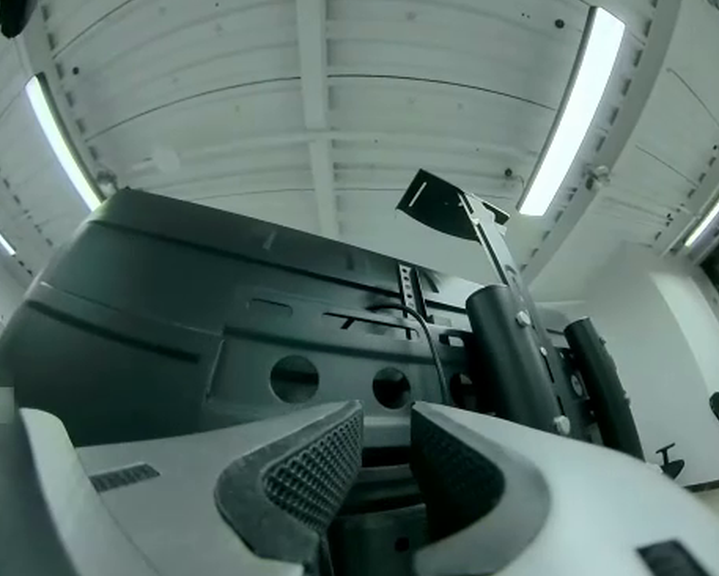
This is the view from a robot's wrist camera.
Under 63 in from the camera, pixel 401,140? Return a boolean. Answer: true
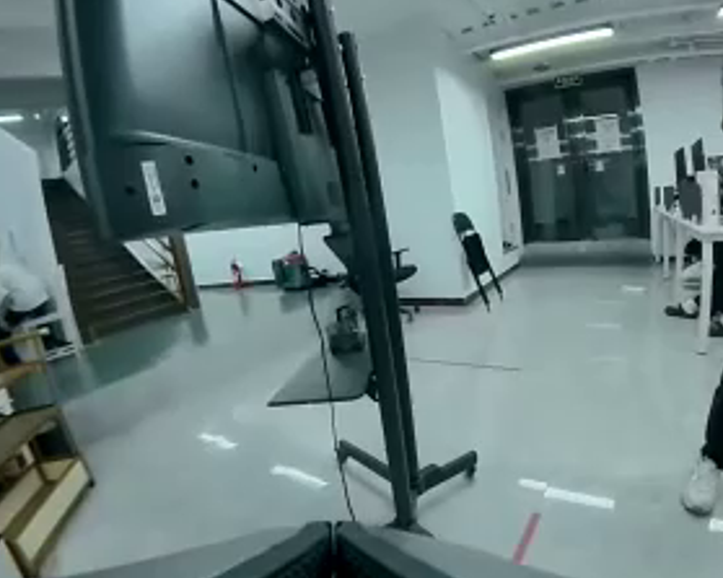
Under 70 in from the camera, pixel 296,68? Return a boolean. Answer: true
